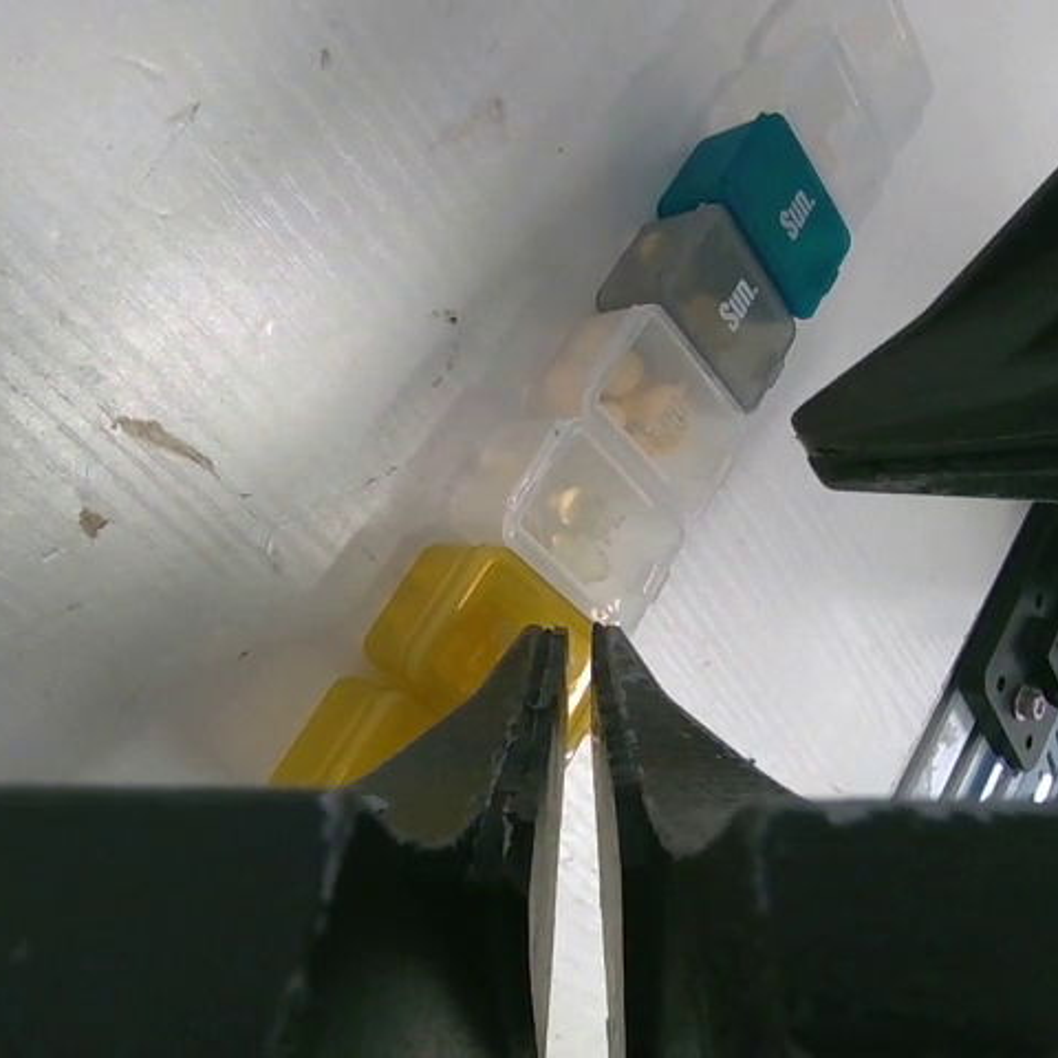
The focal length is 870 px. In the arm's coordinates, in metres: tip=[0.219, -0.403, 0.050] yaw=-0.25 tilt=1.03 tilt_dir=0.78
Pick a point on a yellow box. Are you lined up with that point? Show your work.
Yellow box: pixel (446, 629)
Going straight down, the gripper lands at: (473, 621)
Error right in the picture ≈ -0.019 m
Error up in the picture ≈ 0.003 m
Picture right, in the arm's axes = (cos(yaw), sin(yaw)) = (cos(-0.25), sin(-0.25)) = (0.969, -0.247)
Picture up, in the arm's axes = (-sin(yaw), cos(yaw)) = (0.247, 0.969)
Move = error right × picture right + error up × picture up = -0.019 × (0.969, -0.247) + 0.003 × (0.247, 0.969) = (-0.018, 0.008) m
Target = tip + move = (0.219, -0.403) + (-0.018, 0.008) = (0.201, -0.395) m
Distance to move = √((-0.018)² + 0.008²) = 0.01970 m
Lined up (within 0.02 m)? 0.01970 < 0.02, so yes
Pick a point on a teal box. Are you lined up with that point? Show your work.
Teal box: pixel (768, 203)
Going straight down, the gripper lands at: (473, 621)
Error right in the picture ≈ 0.056 m
Error up in the picture ≈ 0.088 m
Picture right, in the arm's axes = (cos(yaw), sin(yaw)) = (cos(-0.25), sin(-0.25)) = (0.969, -0.247)
Picture up, in the arm's axes = (-sin(yaw), cos(yaw)) = (0.247, 0.969)
Move = error right × picture right + error up × picture up = 0.056 × (0.969, -0.247) + 0.088 × (0.247, 0.969) = (0.076, 0.071) m
Target = tip + move = (0.219, -0.403) + (0.076, 0.071) = (0.295, -0.332) m
Distance to move = √(0.076² + 0.071²) = 0.104 m
Lined up (within 0.02 m)? 0.104 ≥ 0.02, so no
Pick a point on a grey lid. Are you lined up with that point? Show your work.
Grey lid: pixel (702, 298)
Going straight down, the gripper lands at: (473, 621)
Error right in the picture ≈ 0.038 m
Error up in the picture ≈ 0.065 m
Picture right, in the arm's axes = (cos(yaw), sin(yaw)) = (cos(-0.25), sin(-0.25)) = (0.969, -0.247)
Picture up, in the arm's axes = (-sin(yaw), cos(yaw)) = (0.247, 0.969)
Move = error right × picture right + error up × picture up = 0.038 × (0.969, -0.247) + 0.065 × (0.247, 0.969) = (0.053, 0.054) m
Target = tip + move = (0.219, -0.403) + (0.053, 0.054) = (0.272, -0.349) m
Distance to move = √(0.053² + 0.054²) = 0.076 m
Lined up (within 0.02 m)? 0.076 ≥ 0.02, so no
